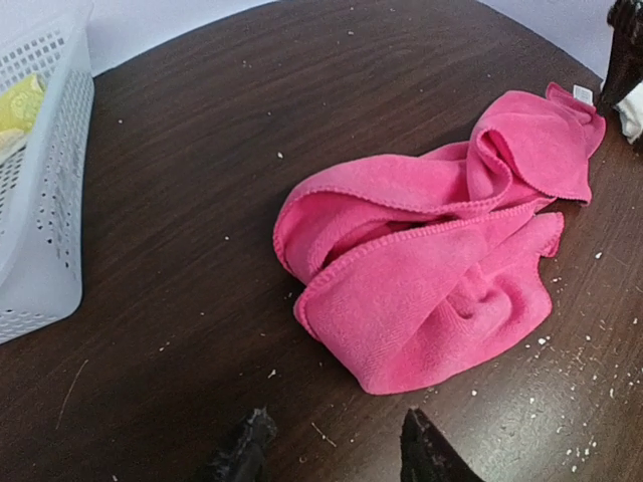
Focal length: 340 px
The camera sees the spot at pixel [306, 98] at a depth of 11.2 in.
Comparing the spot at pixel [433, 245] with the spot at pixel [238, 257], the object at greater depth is the spot at pixel [238, 257].
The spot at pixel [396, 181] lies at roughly 7.3 in from the camera.
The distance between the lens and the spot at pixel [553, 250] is 8.4 in.
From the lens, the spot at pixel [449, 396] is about 6.8 in away.
